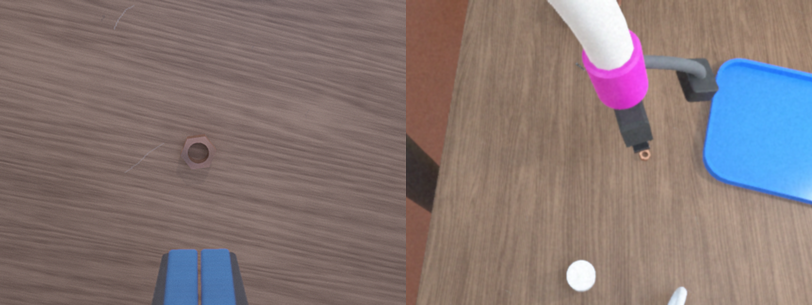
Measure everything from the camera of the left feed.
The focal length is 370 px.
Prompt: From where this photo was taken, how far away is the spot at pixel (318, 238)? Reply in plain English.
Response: Relative to the camera, the spot at pixel (318, 238) sits at a depth of 0.209m.

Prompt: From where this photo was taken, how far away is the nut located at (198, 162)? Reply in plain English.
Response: Relative to the camera, the nut located at (198, 162) sits at a depth of 0.191m.

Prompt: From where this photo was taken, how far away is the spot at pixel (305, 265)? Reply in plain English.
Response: Relative to the camera, the spot at pixel (305, 265) sits at a depth of 0.212m.

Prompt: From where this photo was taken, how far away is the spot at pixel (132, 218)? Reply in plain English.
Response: Relative to the camera, the spot at pixel (132, 218) sits at a depth of 0.202m.

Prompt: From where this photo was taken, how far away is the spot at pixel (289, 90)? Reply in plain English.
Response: Relative to the camera, the spot at pixel (289, 90) sits at a depth of 0.191m.

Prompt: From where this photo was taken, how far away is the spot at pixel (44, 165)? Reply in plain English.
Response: Relative to the camera, the spot at pixel (44, 165) sits at a depth of 0.194m.

